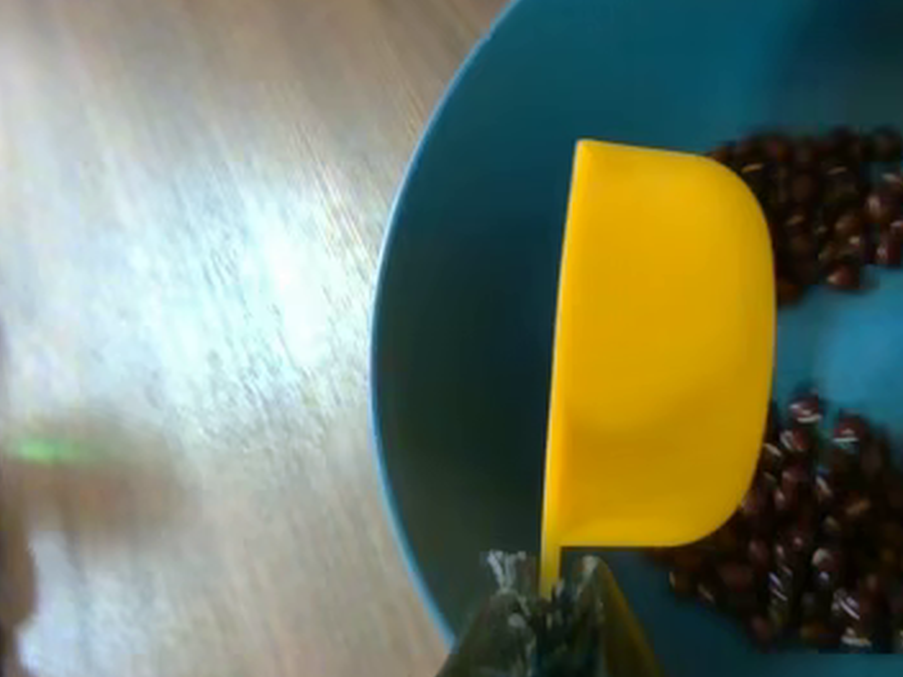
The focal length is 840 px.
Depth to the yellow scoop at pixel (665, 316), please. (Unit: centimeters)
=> About 10.6 centimeters
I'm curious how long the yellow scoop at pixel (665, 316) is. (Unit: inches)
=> About 2.1 inches
